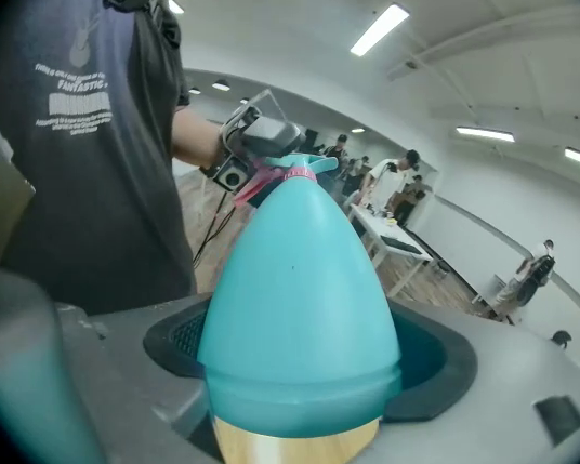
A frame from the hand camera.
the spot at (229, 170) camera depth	8.4in.
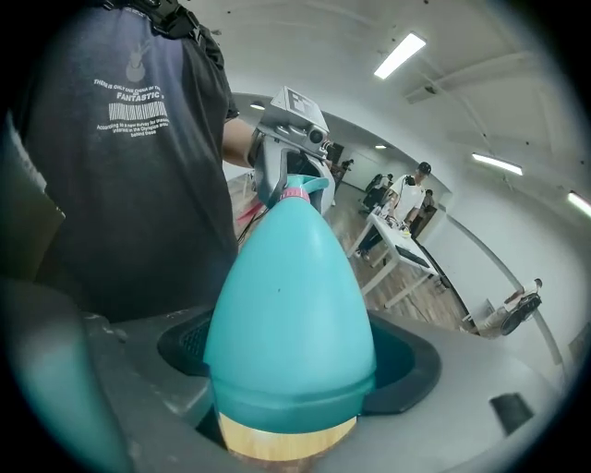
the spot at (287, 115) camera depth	6.2in.
